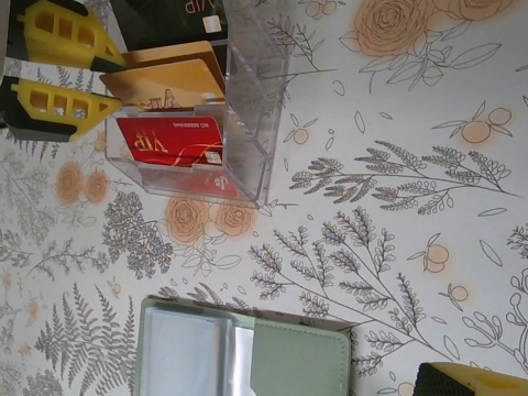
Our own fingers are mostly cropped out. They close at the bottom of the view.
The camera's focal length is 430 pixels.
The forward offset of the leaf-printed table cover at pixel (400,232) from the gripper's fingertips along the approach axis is 0.125 meters.
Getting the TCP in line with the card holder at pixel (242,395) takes 0.026 meters to the right and 0.135 meters down.
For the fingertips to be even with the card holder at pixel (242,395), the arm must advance 0.122 meters.
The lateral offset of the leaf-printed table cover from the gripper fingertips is 0.102 meters to the right.
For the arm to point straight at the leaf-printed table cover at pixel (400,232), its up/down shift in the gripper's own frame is 0.025 meters down.
